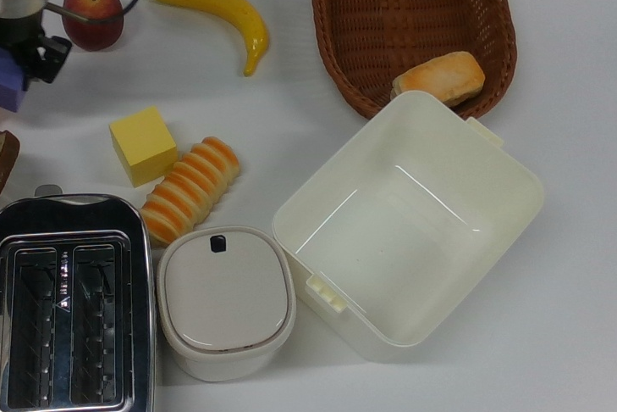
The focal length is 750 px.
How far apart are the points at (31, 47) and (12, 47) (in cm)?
1.9
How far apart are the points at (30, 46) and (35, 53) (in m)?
0.048
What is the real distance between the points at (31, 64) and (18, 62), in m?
0.019
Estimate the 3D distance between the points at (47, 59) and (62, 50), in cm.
1.9
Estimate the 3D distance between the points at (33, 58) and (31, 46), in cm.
5.6
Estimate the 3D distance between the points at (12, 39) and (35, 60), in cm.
9.5
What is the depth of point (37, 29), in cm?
74.8
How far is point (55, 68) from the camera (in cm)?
79.2
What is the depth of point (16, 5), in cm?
66.9
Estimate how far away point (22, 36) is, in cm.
73.4
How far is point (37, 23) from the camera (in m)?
0.739
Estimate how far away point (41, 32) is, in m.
0.773
